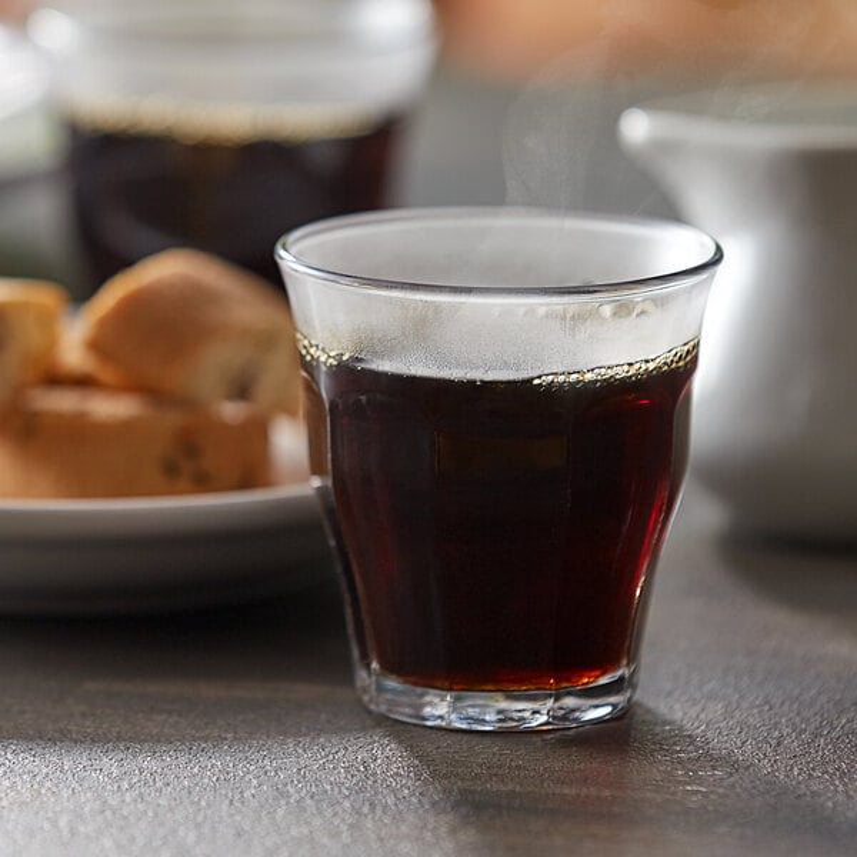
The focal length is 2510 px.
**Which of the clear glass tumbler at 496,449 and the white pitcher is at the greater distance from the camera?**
the white pitcher

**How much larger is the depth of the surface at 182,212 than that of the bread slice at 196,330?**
around 8.2in

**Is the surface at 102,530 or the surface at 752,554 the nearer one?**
the surface at 102,530

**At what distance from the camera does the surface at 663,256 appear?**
around 19.7in

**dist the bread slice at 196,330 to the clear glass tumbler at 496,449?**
around 5.6in

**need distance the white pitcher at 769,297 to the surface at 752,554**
around 2.4in

